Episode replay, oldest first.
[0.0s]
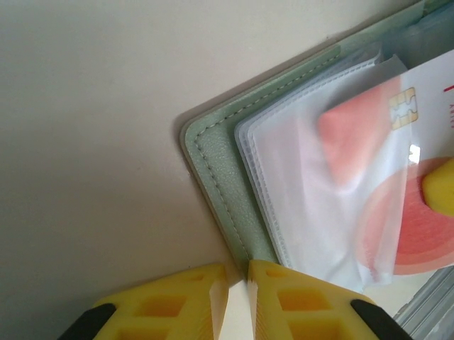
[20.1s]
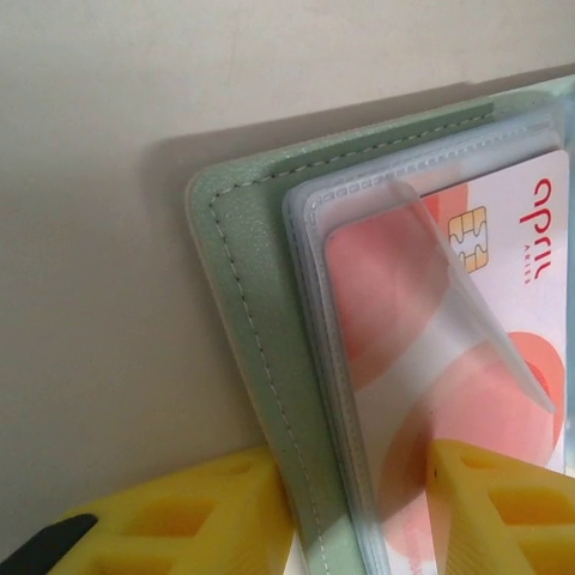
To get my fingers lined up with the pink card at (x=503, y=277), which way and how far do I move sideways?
right 1.1 inches

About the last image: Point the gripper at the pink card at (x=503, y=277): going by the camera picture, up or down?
up

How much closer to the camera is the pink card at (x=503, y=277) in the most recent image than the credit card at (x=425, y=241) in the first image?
0.9 inches

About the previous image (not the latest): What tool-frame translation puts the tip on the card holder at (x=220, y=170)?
left 0.1 inches, then up 1.5 inches, then back 0.0 inches

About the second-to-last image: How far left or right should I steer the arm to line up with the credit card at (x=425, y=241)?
right 3.1 inches

